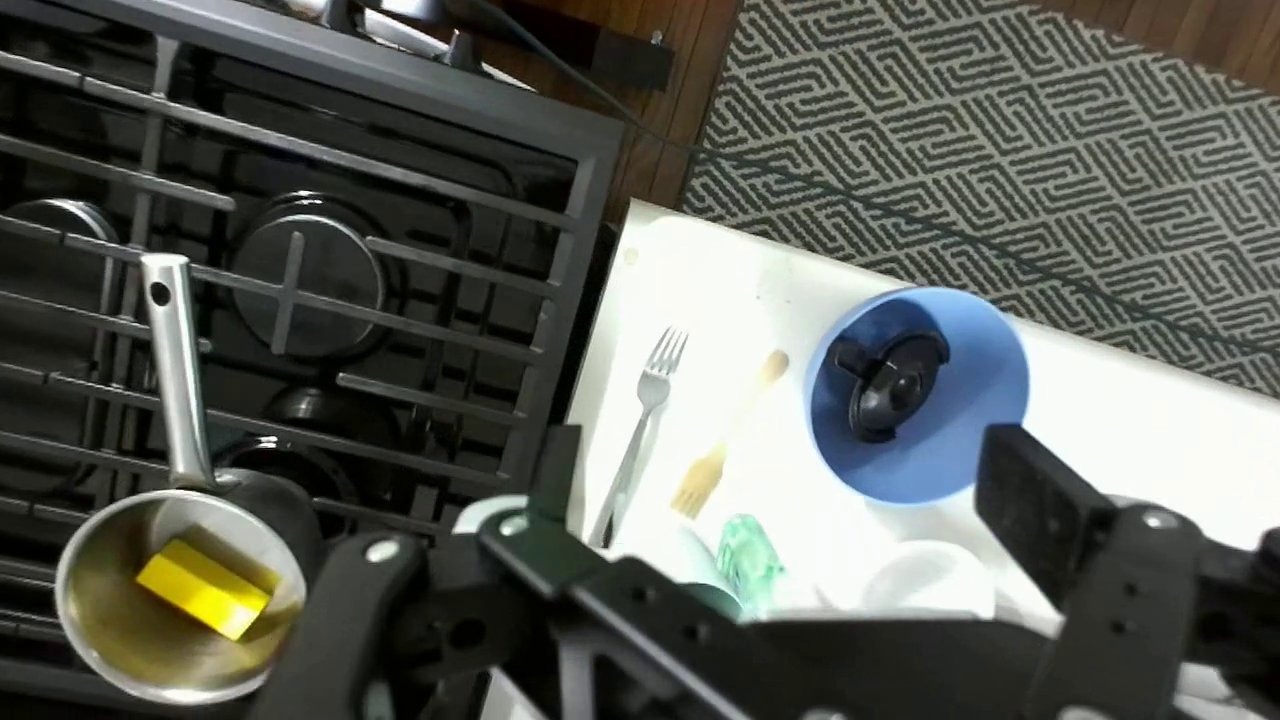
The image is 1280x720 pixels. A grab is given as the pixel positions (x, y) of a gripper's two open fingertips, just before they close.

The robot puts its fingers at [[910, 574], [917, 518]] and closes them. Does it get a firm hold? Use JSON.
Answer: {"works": true}

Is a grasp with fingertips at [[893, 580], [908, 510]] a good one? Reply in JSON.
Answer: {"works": true}

